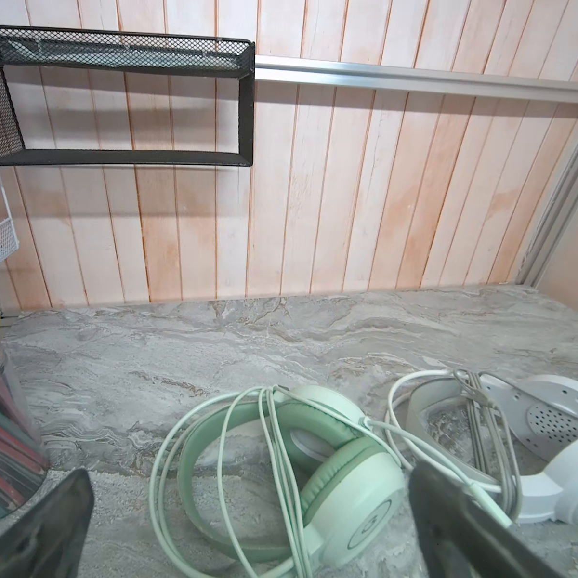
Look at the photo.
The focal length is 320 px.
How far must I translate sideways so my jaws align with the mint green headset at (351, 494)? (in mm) Right by 79 millimetres
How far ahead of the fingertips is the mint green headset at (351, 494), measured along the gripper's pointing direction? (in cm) 9.5 centimetres
